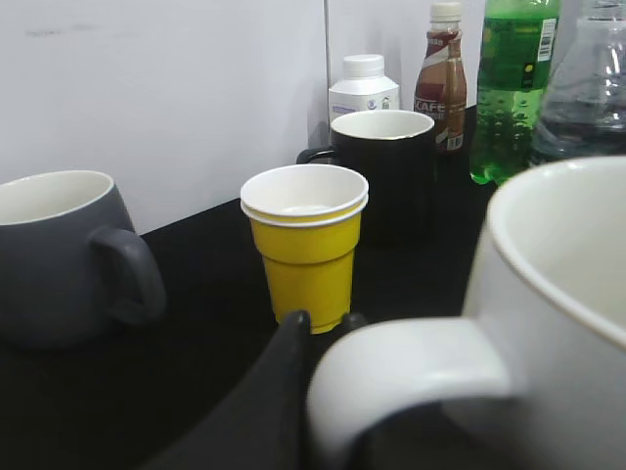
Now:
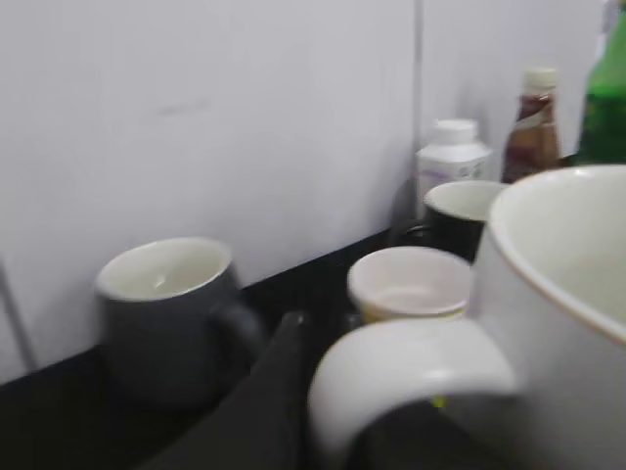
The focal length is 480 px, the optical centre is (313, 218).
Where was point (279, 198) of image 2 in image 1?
[181, 135]
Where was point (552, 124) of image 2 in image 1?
[458, 59]
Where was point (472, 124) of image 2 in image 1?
[378, 59]
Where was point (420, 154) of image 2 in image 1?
[331, 90]
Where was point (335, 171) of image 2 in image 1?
[243, 109]
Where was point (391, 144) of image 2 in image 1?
[302, 82]
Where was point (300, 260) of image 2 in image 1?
[211, 203]
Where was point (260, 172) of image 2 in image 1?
[157, 106]
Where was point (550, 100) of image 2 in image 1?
[456, 35]
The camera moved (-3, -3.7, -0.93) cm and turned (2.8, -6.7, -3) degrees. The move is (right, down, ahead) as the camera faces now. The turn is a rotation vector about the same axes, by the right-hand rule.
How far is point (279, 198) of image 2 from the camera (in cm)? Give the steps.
In image 1: (181, 135)
Lens distortion: small
Corrected for the turn = (181, 135) rotated by (-2.8, 6.7, 3) degrees = (244, 156)
Shift in y = 156 - 198 = -42 px
Pixels from centre = 156 - 218 = -62 px
Depth = (focal length * move down - pixels from centre * move ahead) / shift = (480 * (-3.7) - (-62) * (-0.93)) / (-42) = (-1776 - 57.66) / (-42) = -1833.66 / (-42) = 43.7 cm
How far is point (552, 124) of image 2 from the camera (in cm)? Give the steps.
In image 1: (458, 59)
Lens distortion: small
Corrected for the turn = (458, 59) rotated by (-2.8, 6.7, 3) degrees = (527, 88)
Shift in y = 88 - 124 = -36 px
Pixels from centre = 88 - 218 = -130 px
Depth = (focal length * move down - pixels from centre * move ahead) / shift = (480 * (-3.7) - (-130) * (-0.93)) / (-36) = (-1776 - 120.9) / (-36) = -1896.9 / (-36) = 52.7 cm
